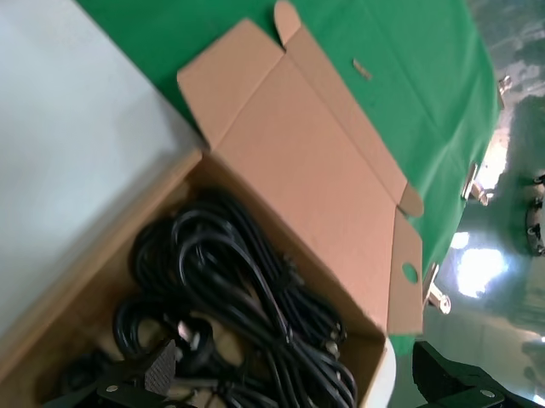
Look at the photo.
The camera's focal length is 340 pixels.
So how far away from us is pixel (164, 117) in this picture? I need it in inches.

10.0 in

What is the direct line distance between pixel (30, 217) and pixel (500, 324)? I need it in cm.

314.8 cm

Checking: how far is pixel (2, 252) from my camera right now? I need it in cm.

19.2 cm

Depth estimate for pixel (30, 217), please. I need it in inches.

7.9 in

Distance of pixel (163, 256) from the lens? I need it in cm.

22.9 cm

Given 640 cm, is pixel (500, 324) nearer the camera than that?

yes

